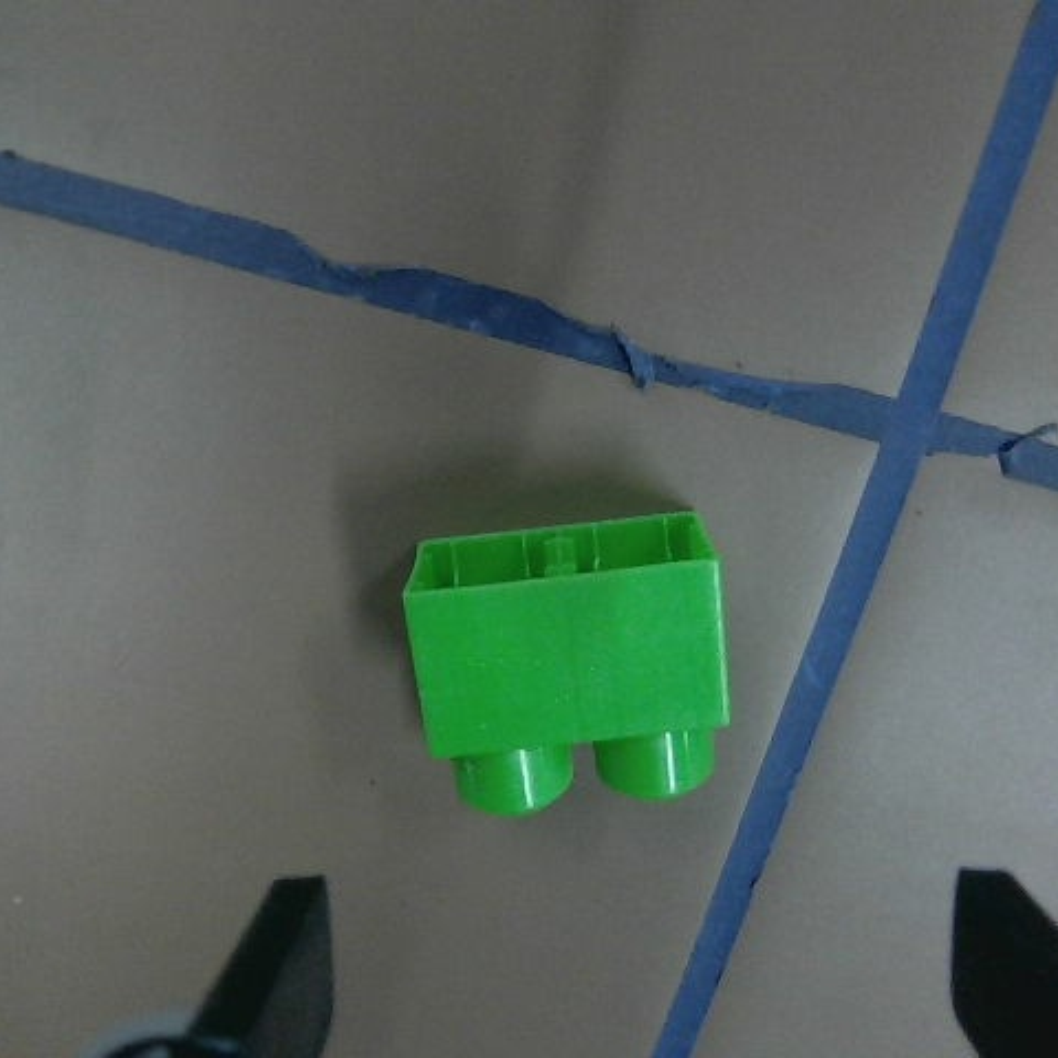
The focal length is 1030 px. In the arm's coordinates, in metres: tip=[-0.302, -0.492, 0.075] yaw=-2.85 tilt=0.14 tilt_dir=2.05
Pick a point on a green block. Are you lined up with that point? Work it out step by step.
Green block: pixel (558, 638)
Going straight down, the gripper lands at: (610, 747)
Error right in the picture ≈ -0.010 m
Error up in the picture ≈ 0.026 m
Picture right, in the arm's axes = (cos(yaw), sin(yaw)) = (cos(-2.85), sin(-2.85)) = (-0.958, -0.287)
Picture up, in the arm's axes = (-sin(yaw), cos(yaw)) = (0.287, -0.958)
Move = error right · picture right + error up · picture up = -0.010 · (-0.958, -0.287) + 0.026 · (0.287, -0.958) = (0.017, -0.022) m
Target = tip + move = (-0.302, -0.492) + (0.017, -0.022) = (-0.285, -0.514) m
Distance to move = √(0.017² + (-0.022)²) = 0.028 m
Lined up (within 0.02 m)? 0.028 ≥ 0.02, so no
